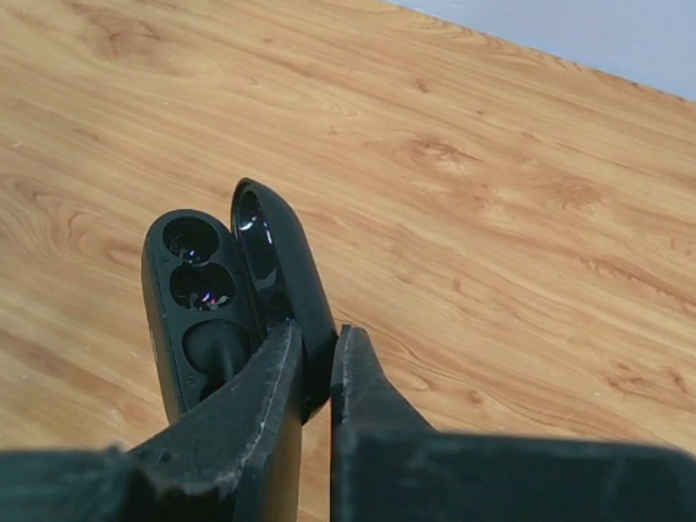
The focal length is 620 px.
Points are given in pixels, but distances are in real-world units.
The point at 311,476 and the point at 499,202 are 48 centimetres apart.
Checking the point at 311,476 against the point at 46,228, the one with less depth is the point at 311,476.
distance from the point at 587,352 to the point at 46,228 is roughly 41 centimetres
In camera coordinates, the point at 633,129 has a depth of 53 centimetres.
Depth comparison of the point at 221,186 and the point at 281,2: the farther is the point at 281,2.
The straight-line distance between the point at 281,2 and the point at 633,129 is 34 centimetres.
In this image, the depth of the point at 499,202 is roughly 49 centimetres.
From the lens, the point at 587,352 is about 43 centimetres away.
